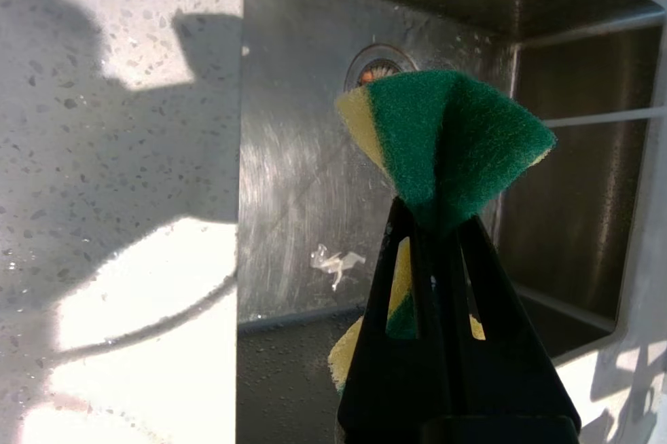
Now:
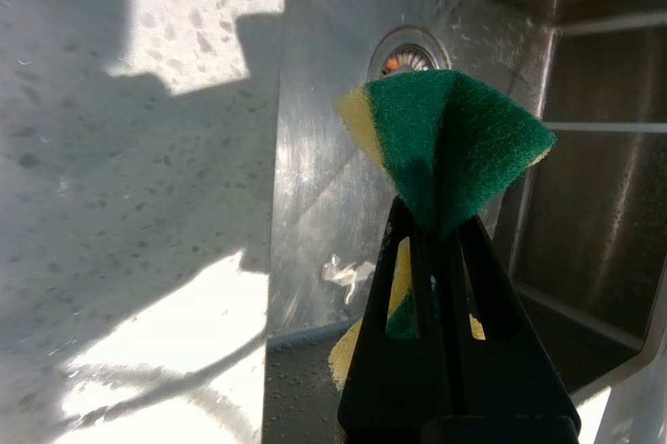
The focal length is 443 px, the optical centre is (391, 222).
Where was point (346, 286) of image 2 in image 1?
[333, 274]
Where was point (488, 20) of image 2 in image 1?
[453, 37]
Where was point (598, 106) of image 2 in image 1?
[558, 109]
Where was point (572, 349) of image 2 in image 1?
[547, 330]
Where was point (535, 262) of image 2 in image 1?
[514, 256]
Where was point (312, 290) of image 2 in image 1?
[302, 276]
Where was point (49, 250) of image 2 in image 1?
[78, 169]
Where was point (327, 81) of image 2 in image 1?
[309, 91]
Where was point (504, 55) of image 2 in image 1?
[471, 67]
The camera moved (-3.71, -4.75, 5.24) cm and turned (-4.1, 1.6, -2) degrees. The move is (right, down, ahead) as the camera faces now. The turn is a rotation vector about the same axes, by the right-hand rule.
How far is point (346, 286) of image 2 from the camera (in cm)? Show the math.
In image 1: (333, 274)
Lens distortion: small
Without the rotation = (333, 274) rotated by (4.1, -1.6, 2) degrees = (320, 240)
Parallax in y = 240 - 286 = -46 px
Pixels from centre = 240 - 222 = 18 px
Depth = (focal length * move down - pixels from centre * move ahead) / parallax = (443 * (-4.75) - 18 * 5.24) / (-46) = (-2104.25 - 94.32) / (-46) = -2198.57 / (-46) = 47.8 cm
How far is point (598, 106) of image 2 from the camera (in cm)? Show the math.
In image 1: (558, 109)
Lens distortion: small
Without the rotation = (558, 109) rotated by (4.1, -1.6, 2) degrees = (552, 82)
Parallax in x = 552 - 598 = -46 px
Pixels from centre = 552 - 391 = 161 px
Depth = (focal length * move right - pixels from centre * move ahead) / parallax = (443 * (-3.71) - 161 * 5.24) / (-46) = (-1643.53 - 843.64) / (-46) = -2487.17 / (-46) = 54.1 cm
